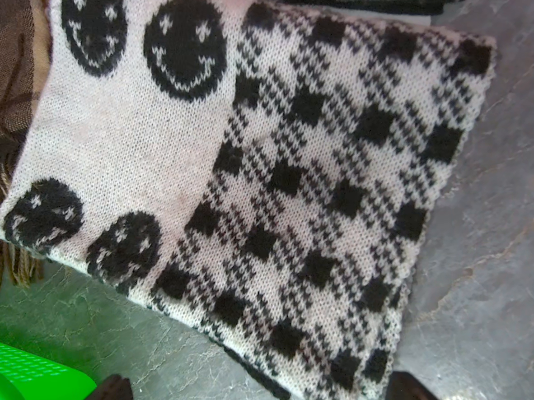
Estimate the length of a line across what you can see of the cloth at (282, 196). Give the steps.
True size ≈ 29.9 cm
Endpoints: (28, 134), (422, 231)
Size in the image = √((422 - 28)² + (231 - 134)²) = 406 px
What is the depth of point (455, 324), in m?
0.202
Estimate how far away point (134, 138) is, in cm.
22.4
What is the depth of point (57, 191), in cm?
23.5
